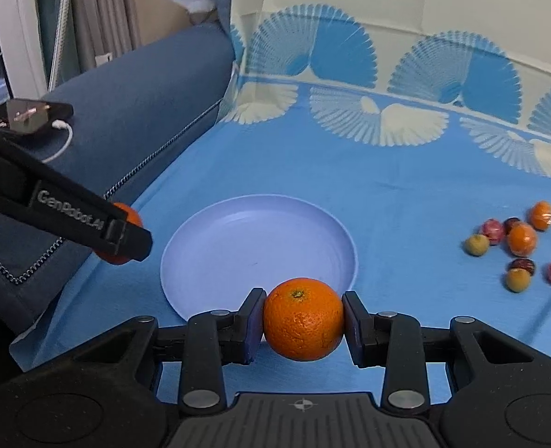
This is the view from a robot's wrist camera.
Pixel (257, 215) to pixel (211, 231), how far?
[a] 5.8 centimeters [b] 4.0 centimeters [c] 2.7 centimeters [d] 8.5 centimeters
a

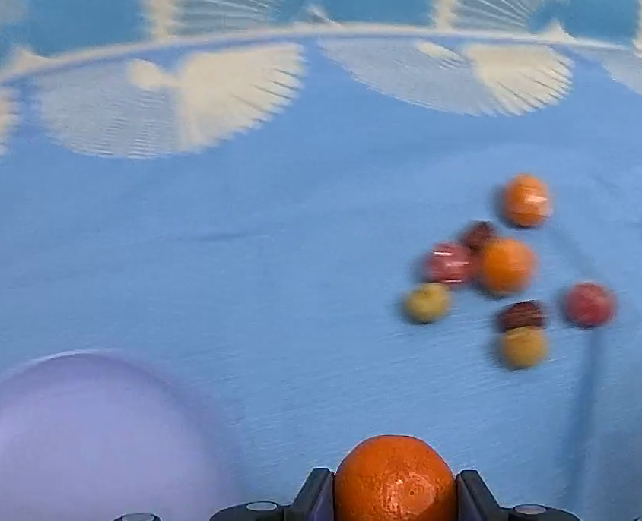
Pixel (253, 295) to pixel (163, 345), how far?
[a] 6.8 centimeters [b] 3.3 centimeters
a

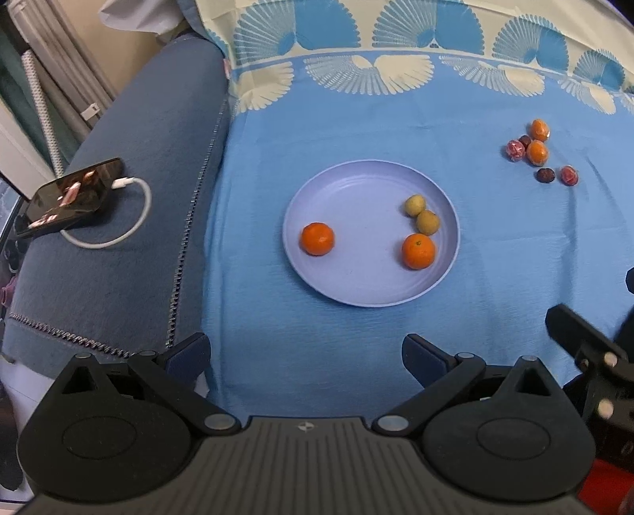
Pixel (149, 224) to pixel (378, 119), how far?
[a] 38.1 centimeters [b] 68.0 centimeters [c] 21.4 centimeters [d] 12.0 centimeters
a

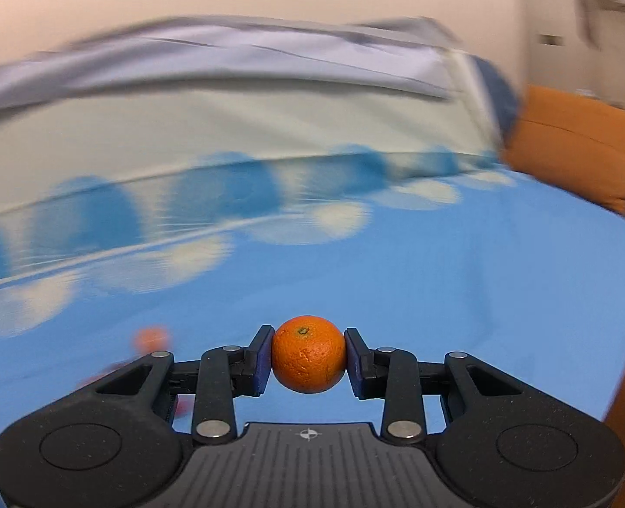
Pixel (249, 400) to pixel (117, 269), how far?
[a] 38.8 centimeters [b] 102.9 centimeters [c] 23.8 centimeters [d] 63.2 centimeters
a

